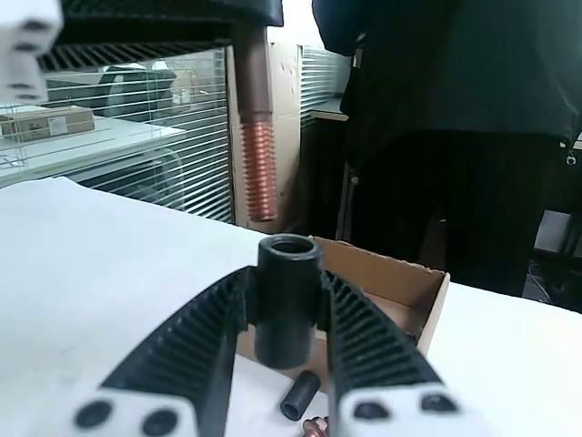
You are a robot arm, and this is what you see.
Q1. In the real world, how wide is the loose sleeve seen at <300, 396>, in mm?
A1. 17 millimetres

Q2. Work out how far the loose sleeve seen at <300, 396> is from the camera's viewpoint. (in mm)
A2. 300 millimetres

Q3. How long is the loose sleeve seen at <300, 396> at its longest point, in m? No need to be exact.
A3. 0.04 metres

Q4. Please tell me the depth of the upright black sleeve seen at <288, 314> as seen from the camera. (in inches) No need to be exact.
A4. 5 inches

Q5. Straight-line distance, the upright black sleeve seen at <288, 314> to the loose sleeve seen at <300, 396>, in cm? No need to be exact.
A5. 20 centimetres

